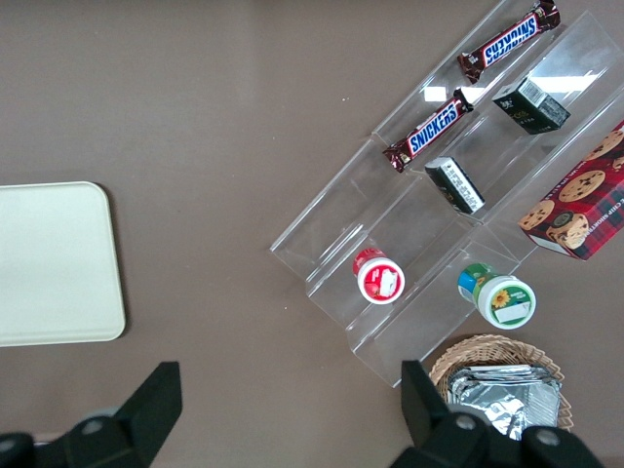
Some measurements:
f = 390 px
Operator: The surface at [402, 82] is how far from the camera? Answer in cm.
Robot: 57 centimeters
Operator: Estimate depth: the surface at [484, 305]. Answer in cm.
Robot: 39 centimeters
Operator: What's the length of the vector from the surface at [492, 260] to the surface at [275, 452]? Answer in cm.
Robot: 48 centimeters
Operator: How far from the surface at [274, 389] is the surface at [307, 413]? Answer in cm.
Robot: 7 centimeters
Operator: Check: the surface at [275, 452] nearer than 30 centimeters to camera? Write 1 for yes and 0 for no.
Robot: 0
